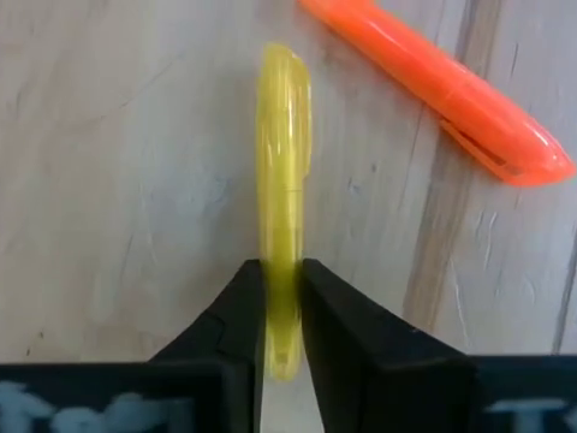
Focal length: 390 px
Estimate the camera's range to the spot at <354, 42>. [millimeters] 105 mm.
Quick one: depth of the spot at <454, 270>, in millimeters? 111 mm.
what is distance of the spot at <570, 259> to the camera
[millimeters] 113 mm.
Depth estimate for the spot at <379, 153>, please. [millimeters] 109 mm.
Based on this photo, what's the distance between the spot at <286, 35> and the spot at <379, 153>, in millimeters? 41 mm.
What is the distance between the camera and the spot at <286, 35>, in millimeters? 107 mm.
Range to the spot at <52, 250>, in millimeters? 102 mm.
Check whether the distance from the camera to the spot at <402, 165> exceeds 40 mm. True or false? True.
